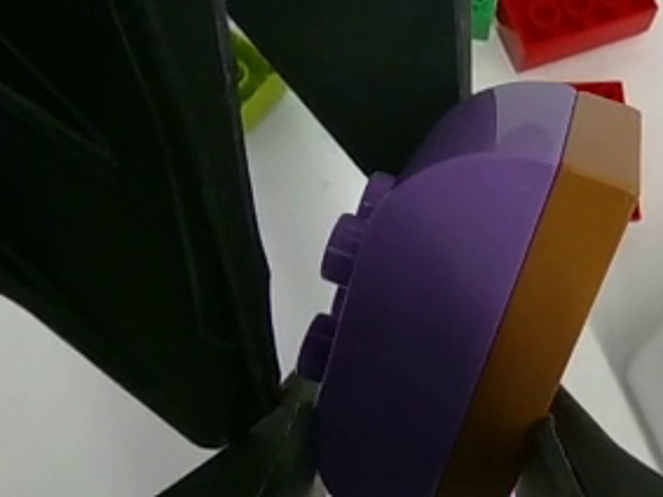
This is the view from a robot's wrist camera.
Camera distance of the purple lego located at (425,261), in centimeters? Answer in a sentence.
The purple lego located at (425,261) lies at roughly 10.9 centimeters from the camera.

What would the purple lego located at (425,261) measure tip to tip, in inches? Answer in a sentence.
The maximum extent of the purple lego located at (425,261) is roughly 2.3 inches.

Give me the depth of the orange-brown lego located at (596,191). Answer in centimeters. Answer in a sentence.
In this image, the depth of the orange-brown lego located at (596,191) is roughly 10.2 centimeters.

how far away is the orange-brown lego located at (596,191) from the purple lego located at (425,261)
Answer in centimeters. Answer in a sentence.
The purple lego located at (425,261) and the orange-brown lego located at (596,191) are 2.2 centimeters apart.

